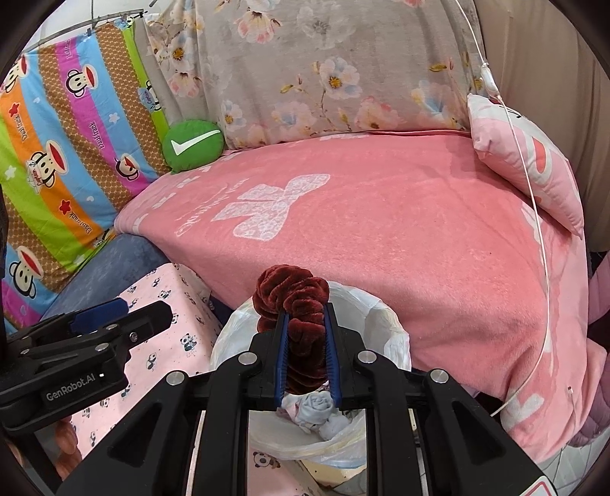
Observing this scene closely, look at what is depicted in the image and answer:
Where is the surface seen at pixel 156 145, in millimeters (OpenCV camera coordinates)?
(-809, -599, 985)

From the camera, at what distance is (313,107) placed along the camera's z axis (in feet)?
2.609

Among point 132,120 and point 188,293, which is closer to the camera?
point 188,293

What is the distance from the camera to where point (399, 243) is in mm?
333

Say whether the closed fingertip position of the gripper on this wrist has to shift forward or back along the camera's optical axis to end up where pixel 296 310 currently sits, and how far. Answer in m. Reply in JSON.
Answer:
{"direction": "back", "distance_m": 0.019}

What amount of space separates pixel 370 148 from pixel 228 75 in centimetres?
73.6

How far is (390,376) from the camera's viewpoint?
0.217ft

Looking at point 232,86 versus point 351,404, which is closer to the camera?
point 351,404

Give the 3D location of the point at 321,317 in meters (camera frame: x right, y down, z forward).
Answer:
(0.007, 0.028, 0.109)

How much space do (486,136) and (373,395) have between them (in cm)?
50.4

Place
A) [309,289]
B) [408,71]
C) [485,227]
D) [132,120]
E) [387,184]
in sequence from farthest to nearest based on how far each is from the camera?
[132,120], [408,71], [387,184], [485,227], [309,289]

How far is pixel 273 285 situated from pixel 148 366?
0.346 meters

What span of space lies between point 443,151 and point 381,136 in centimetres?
25.7

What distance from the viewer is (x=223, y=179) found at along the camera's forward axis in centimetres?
75.7

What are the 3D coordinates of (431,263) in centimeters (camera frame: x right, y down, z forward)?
(16.9, 0.9, 28.9)

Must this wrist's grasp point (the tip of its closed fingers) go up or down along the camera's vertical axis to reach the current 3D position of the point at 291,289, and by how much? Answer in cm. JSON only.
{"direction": "up", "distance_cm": 2.0}

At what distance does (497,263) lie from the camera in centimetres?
25.2

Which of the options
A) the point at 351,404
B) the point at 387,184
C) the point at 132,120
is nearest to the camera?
the point at 351,404

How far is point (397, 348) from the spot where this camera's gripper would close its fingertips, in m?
0.159

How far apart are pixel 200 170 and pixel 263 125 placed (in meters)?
0.361

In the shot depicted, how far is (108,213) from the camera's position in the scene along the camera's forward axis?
83.3 centimetres

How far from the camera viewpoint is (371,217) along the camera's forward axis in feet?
1.296

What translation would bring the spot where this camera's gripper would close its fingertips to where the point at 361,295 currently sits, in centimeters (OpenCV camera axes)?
(7.2, 1.4, 17.6)

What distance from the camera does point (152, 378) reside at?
0.922 ft

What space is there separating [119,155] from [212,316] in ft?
3.144

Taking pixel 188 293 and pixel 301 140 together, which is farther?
pixel 301 140

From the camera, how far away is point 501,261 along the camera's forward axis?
0.825 ft
